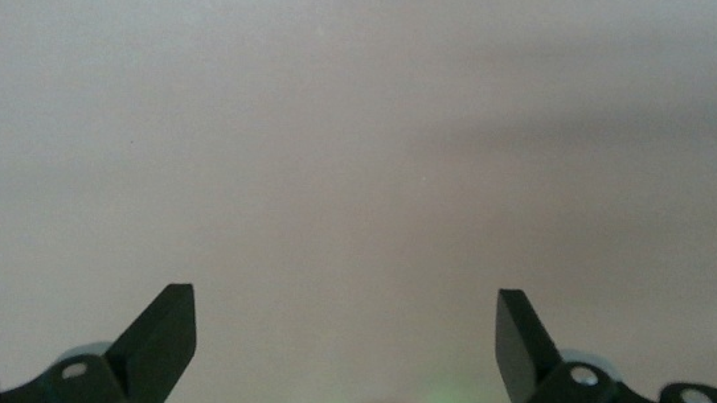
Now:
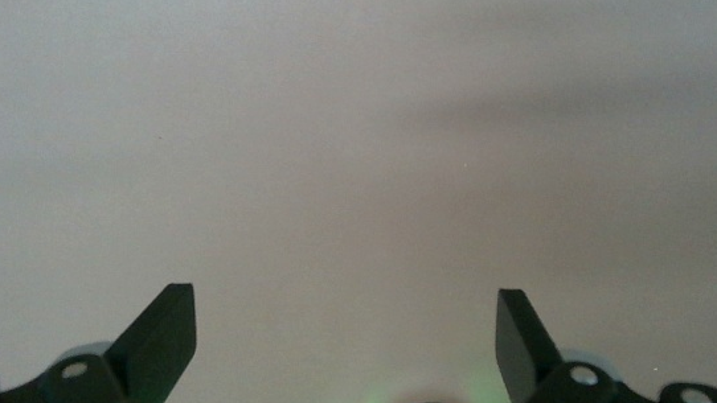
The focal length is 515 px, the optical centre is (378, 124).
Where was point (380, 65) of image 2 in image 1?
[345, 80]
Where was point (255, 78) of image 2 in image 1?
[226, 88]
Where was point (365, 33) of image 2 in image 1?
[332, 49]
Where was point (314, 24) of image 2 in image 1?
[283, 39]
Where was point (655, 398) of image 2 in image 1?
on the gripper
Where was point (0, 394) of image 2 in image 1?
on the gripper
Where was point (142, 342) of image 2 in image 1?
on the gripper
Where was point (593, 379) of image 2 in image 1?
on the gripper
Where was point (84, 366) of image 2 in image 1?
on the gripper
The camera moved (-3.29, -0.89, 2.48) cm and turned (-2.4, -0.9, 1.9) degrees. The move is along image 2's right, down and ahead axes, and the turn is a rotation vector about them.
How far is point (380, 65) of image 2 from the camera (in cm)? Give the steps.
Match in image 1: (345, 80)
Lens distortion: small
Without the rotation = (345, 80) rotated by (2.4, 0.9, -1.9) degrees = (351, 59)
Disparity in x = 351 − 380 = -29 px
Pixels from centre = 351 − 378 = -27 px
Depth = (focal length × move right − pixels from centre × move ahead) / disparity = (515 × (-3.29) − (-27) × 2.48) / (-29) = (-1694.35 − (-66.96)) / (-29) = -1627.39 / (-29) = 56.1 cm
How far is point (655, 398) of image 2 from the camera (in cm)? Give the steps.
Match in image 1: it moves with the camera, so can't triangulate
Estimated depth ≈ 65.6 cm
